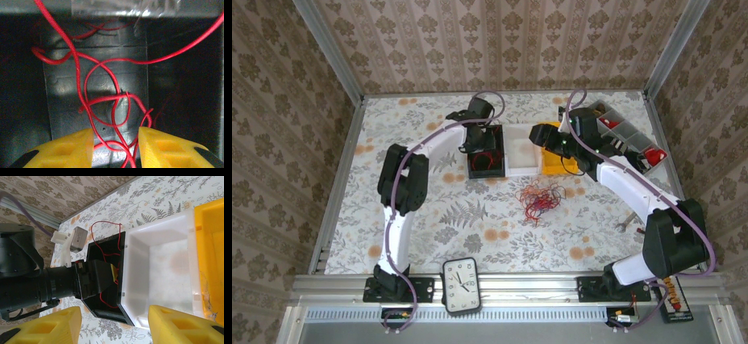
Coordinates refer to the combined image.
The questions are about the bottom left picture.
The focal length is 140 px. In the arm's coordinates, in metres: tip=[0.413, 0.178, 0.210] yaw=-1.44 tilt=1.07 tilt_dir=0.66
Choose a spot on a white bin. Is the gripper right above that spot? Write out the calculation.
White bin: pixel (157, 256)
Where the gripper would land: (194, 315)
Gap right in the image ≈ -0.044 m
Gap up in the image ≈ 0.121 m
Image right, in the arm's axes = (cos(yaw), sin(yaw)) = (cos(-1.44), sin(-1.44)) = (0.130, -0.991)
Image up, in the arm's axes = (-sin(yaw), cos(yaw)) = (0.991, 0.130)
Move = gap right × image right + gap up × image up = -0.044 × (0.130, -0.991) + 0.121 × (0.991, 0.130) = (0.114, 0.059) m
New position = tip + move = (0.413, 0.178) + (0.114, 0.059) = (0.527, 0.237) m
Distance to move = √(0.114² + 0.059²) = 0.128 m
Lined up (within 0.02 m)? 0.128 ≥ 0.02, so no
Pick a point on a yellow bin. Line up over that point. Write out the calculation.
Yellow bin: pixel (209, 252)
Where the gripper would land: (194, 315)
Gap right in the image ≈ 0.052 m
Gap up in the image ≈ 0.079 m
Image right, in the arm's axes = (cos(yaw), sin(yaw)) = (cos(-1.44), sin(-1.44)) = (0.130, -0.991)
Image up, in the arm's axes = (-sin(yaw), cos(yaw)) = (0.991, 0.130)
Move = gap right × image right + gap up × image up = 0.052 × (0.130, -0.991) + 0.079 × (0.991, 0.130) = (0.085, -0.041) m
New position = tip + move = (0.413, 0.178) + (0.085, -0.041) = (0.498, 0.137) m
Distance to move = √(0.085² + (-0.041)²) = 0.094 m
Already lined up (within 0.02 m)? 0.094 ≥ 0.02, so no
